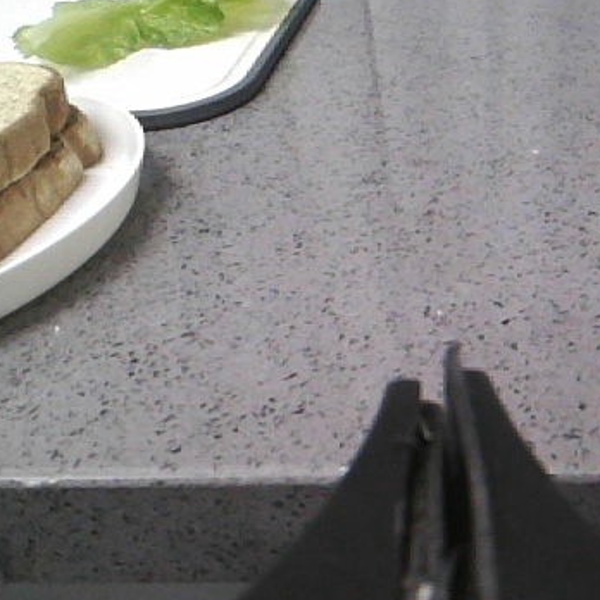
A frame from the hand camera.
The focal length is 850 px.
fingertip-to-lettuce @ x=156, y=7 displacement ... 0.15 meters to the left, 0.01 meters up and 0.37 meters forward
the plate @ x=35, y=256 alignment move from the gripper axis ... 0.12 meters to the left and 0.03 meters down
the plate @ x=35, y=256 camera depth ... 0.26 meters
